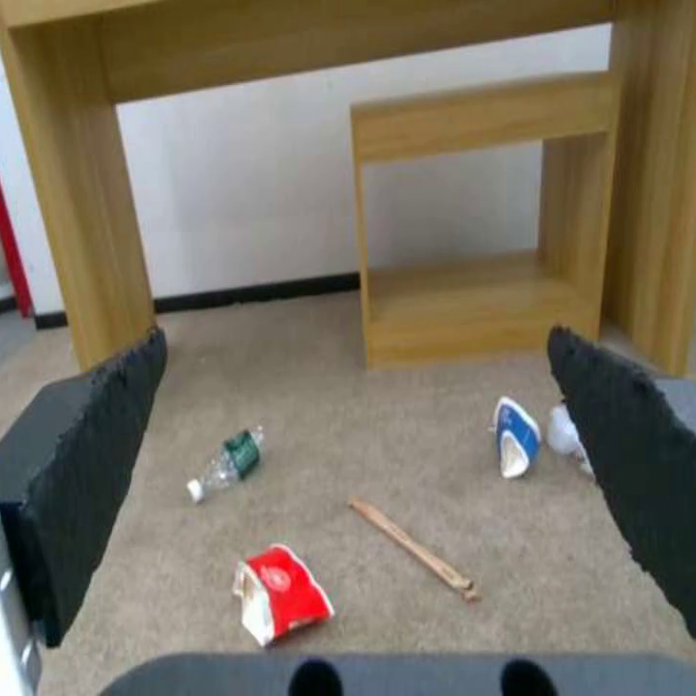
Tell me the distance from the viewpoint to the red cup at (279, 592). No need to be exact.
66 cm.
Estimate the red cup at (279, 592)'s real width, not how big it looks in the image. No need to be exact.
11 cm.
